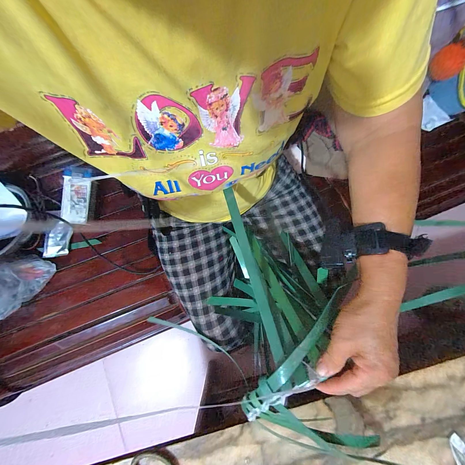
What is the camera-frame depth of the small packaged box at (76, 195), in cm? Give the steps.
Opposite edges: (77, 166), (73, 223)
Real size across the view ~ 14.5 cm
Size in pixels = sqrt((77 - 73)**2 + (223 - 166)**2) = 57 px
Focal length ~ 210 px
Distance from the camera = focal length * real size / size in pixels = 210 * 14.5 / 57 = 53.4 cm
